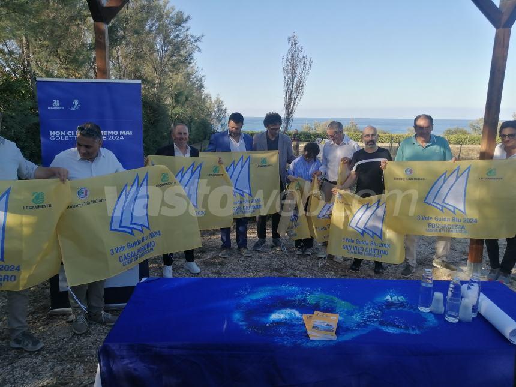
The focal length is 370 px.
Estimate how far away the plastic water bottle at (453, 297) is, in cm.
232.2
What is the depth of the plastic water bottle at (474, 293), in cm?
232.8
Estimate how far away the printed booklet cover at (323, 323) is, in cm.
214.1
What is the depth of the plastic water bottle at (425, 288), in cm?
244.9
